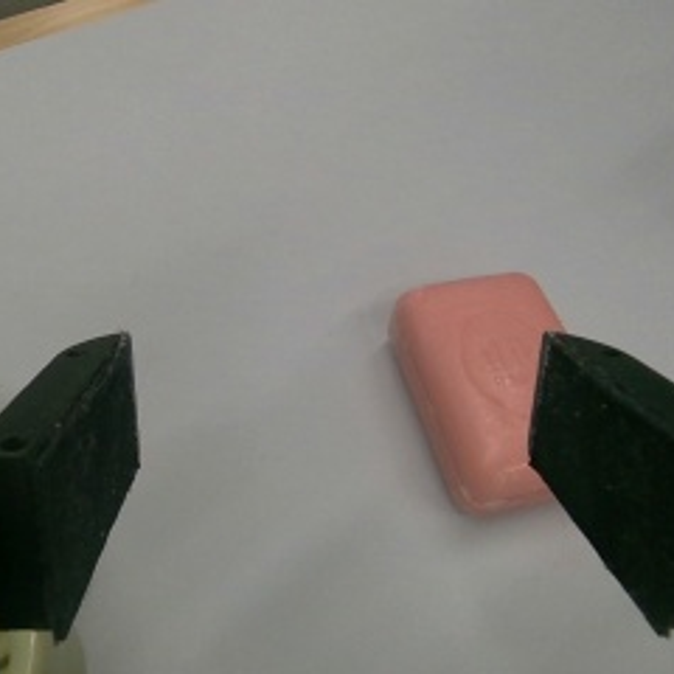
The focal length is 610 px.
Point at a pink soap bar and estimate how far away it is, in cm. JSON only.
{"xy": [473, 324], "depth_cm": 19.7}
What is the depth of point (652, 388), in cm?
8.0
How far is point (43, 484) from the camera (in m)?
0.068
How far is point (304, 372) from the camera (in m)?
0.219
